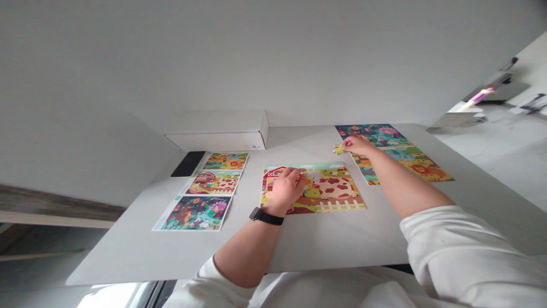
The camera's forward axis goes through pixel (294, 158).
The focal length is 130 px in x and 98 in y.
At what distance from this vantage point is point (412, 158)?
0.567 m

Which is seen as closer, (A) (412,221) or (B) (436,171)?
(A) (412,221)

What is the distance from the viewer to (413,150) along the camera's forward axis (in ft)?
1.987

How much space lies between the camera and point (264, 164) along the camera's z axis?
1.754 ft

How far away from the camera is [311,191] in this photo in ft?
1.461

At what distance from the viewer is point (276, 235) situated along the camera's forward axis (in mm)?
312

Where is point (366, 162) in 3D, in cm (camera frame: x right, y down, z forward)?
(29.3, 2.3, 54.4)

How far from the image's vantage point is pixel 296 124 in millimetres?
740

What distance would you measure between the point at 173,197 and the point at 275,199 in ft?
1.152

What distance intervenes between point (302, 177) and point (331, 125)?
0.511 m

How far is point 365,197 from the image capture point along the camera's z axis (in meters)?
0.431

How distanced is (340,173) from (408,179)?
20.9 centimetres

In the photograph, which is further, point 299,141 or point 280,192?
point 299,141

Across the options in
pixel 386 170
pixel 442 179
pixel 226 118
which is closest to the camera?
pixel 386 170

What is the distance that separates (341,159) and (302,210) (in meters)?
0.308

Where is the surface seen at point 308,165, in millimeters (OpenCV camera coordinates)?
(56, 41, 530)

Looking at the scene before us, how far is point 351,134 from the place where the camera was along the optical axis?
693mm

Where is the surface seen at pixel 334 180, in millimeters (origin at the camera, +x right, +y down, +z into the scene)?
(144, 106, 477)

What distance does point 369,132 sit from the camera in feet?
2.304

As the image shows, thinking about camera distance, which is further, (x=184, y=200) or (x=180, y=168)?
(x=180, y=168)

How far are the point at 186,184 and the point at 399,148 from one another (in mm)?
885

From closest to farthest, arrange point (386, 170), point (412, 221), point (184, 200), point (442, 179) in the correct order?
point (412, 221), point (386, 170), point (184, 200), point (442, 179)

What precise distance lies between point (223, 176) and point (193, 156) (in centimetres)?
20.8
